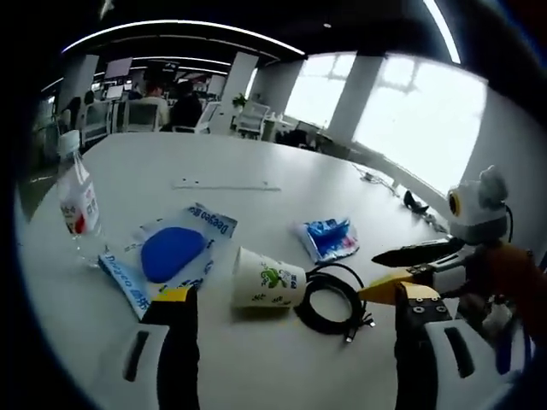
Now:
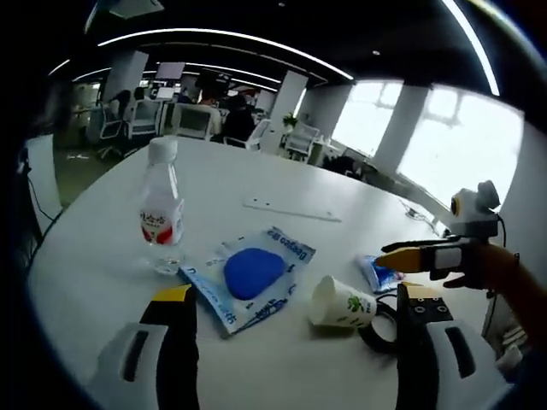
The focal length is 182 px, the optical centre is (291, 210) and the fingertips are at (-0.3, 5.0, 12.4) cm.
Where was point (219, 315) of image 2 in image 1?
[131, 301]
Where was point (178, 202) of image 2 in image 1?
[85, 188]
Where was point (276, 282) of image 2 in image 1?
[194, 260]
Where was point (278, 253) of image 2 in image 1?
[197, 229]
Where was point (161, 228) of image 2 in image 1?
[75, 217]
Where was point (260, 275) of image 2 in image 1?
[176, 255]
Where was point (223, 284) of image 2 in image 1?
[140, 269]
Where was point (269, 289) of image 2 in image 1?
[186, 269]
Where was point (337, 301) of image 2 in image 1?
[243, 276]
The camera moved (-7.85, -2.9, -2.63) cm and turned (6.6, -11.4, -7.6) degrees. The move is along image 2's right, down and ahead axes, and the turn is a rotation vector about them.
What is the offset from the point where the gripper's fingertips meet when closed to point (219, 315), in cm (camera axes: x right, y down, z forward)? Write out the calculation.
Match in image 1: (131, 301)
Lens distortion: too large to triangulate
Depth by eye: about 17.0 cm
Right of the camera: about -8.1 cm
Down from the camera: about 11.9 cm
From the fingertips = (right, down, depth) - fingertips = (-8.1, 11.9, 17.0) - (-0.3, 5.0, 12.4) = (-7.8, 6.9, 4.6) cm
Would closing now pinch that exact spot? no
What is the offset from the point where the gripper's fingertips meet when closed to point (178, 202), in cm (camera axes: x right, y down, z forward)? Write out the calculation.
Match in image 1: (85, 188)
Lens distortion: too large to triangulate
Depth by eye: about 16.6 cm
Right of the camera: about -12.0 cm
Down from the camera: about -0.8 cm
From the fingertips = (right, down, depth) - fingertips = (-12.0, -0.8, 16.6) - (-0.3, 5.0, 12.4) = (-11.7, -5.8, 4.2) cm
Would closing now pinch that exact spot? no
